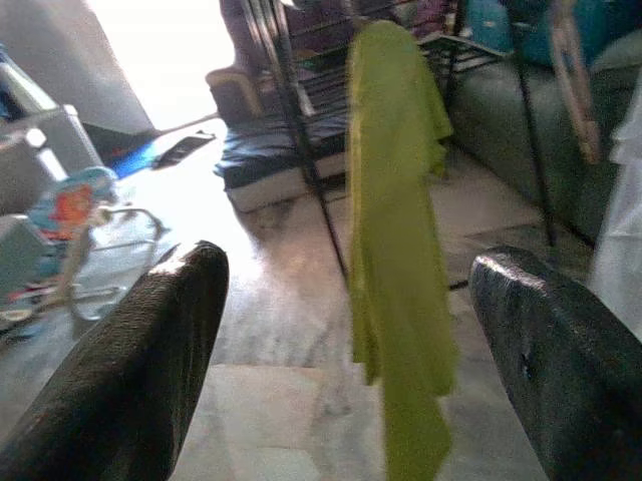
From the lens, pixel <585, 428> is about 6.2 cm away.
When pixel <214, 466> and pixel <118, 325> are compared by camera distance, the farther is pixel <214, 466>.
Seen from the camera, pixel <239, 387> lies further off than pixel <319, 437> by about 14.6 cm.
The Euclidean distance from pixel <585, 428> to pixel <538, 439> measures 1.5 cm.
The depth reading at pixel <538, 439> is 7.4 cm.
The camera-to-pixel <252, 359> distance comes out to 109.2 cm.
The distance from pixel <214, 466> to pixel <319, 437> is 23.8 cm.
